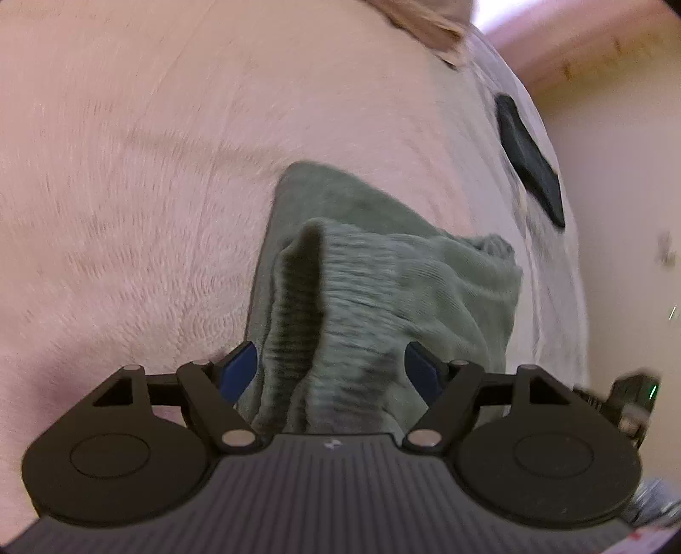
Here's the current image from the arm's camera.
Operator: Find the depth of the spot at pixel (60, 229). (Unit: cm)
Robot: I'd say 13.4 centimetres.
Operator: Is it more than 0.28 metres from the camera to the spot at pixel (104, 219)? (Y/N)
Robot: N.
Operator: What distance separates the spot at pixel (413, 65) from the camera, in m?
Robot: The camera is 0.461 metres from the spot at pixel (413, 65).
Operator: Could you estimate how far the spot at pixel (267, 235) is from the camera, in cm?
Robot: Estimated at 21.4 centimetres.
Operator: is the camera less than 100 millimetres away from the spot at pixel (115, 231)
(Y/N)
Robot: N.
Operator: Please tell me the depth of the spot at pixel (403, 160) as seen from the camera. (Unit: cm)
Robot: Roughly 34.9 centimetres.
